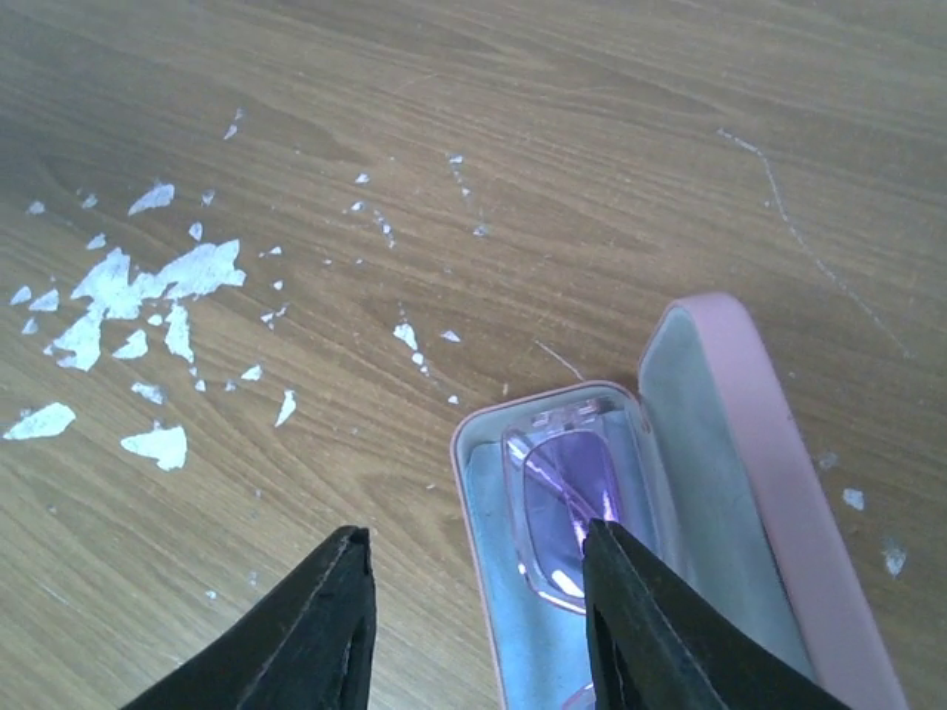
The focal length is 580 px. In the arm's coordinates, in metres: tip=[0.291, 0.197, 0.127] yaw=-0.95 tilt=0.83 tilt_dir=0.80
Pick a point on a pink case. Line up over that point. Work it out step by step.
Pink case: pixel (705, 339)
Going straight down, the gripper lands at: (540, 562)
Error right in the image ≈ 0.047 m
Error up in the image ≈ 0.047 m
Image right, in the arm's axes = (cos(yaw), sin(yaw)) = (cos(-0.95), sin(-0.95)) = (0.582, -0.813)
Image up, in the arm's axes = (-sin(yaw), cos(yaw)) = (0.813, 0.582)
Move = error right * image right + error up * image up = 0.047 * (0.582, -0.813) + 0.047 * (0.813, 0.582) = (0.066, -0.011) m
New position = tip + move = (0.291, 0.197) + (0.066, -0.011) = (0.357, 0.186) m
Distance to move = sqrt(0.066^2 + (-0.011)^2) = 0.067 m
Already lined up (within 0.02 m)? 0.067 >= 0.02, so no
